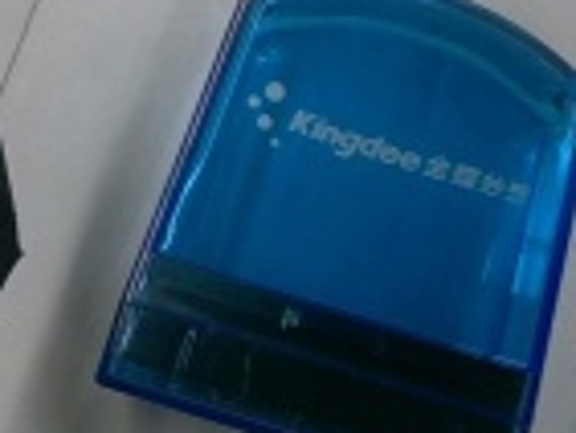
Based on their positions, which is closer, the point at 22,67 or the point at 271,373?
the point at 271,373

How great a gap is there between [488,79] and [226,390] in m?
0.050

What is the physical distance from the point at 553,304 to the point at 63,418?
0.067m

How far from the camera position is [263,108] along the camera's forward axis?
109 mm

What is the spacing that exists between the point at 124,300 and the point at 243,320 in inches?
0.56

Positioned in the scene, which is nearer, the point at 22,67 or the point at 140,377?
the point at 140,377

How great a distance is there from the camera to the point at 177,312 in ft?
0.341

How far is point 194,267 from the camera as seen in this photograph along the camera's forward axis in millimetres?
105

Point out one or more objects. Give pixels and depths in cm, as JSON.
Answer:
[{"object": "small blue translucent stamp case", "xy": [353, 230], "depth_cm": 10.6}]

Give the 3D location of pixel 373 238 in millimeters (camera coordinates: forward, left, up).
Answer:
(106, -10, -3)

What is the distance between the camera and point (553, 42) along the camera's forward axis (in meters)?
0.130

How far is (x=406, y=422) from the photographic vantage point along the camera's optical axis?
103 mm

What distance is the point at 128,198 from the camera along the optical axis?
0.416 feet

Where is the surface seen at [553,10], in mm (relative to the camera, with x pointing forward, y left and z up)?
(131, -40, 31)

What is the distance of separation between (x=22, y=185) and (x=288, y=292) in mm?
46

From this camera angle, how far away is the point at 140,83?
0.129 m

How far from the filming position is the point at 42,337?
125 mm
